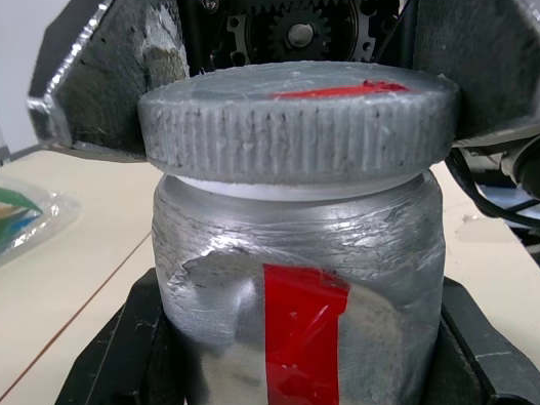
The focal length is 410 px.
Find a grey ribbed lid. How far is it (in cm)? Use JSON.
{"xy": [321, 120], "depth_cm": 4.9}
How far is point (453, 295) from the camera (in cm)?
7.3
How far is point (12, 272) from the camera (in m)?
0.377
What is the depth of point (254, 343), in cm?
6.1
